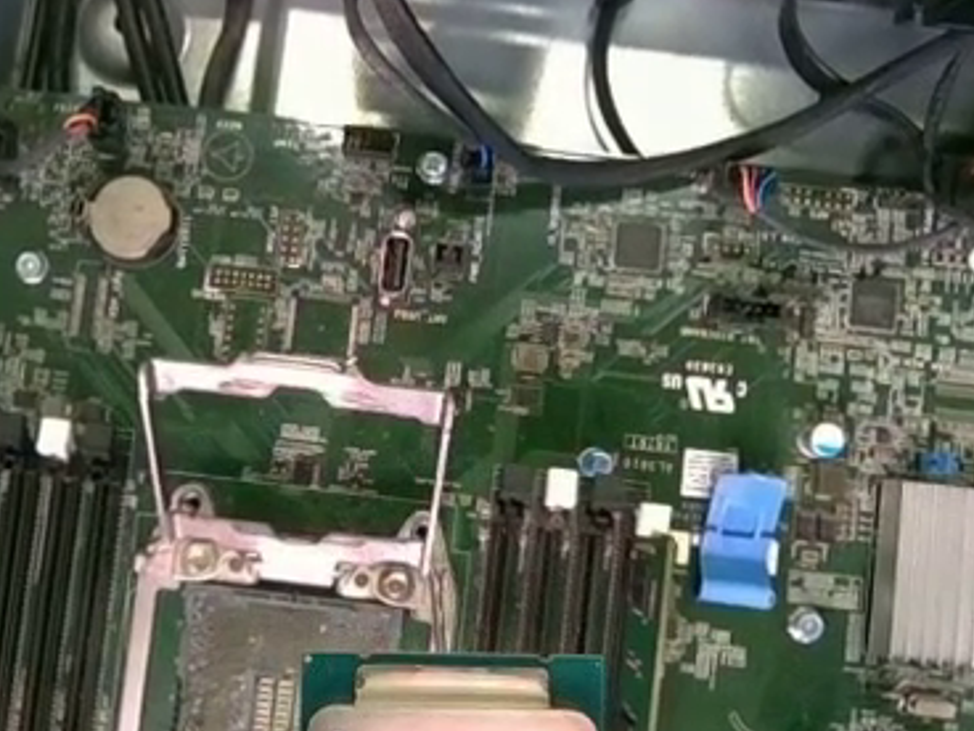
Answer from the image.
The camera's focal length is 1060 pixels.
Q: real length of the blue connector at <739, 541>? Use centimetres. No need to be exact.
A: about 3 cm
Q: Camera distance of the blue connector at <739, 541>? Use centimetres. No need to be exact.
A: about 25 cm
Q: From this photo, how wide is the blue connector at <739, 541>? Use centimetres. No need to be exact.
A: about 2 cm
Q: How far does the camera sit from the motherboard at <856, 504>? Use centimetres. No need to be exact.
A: about 25 cm
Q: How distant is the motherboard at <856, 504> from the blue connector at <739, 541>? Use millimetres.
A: about 31 mm
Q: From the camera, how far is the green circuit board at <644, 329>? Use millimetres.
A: about 253 mm
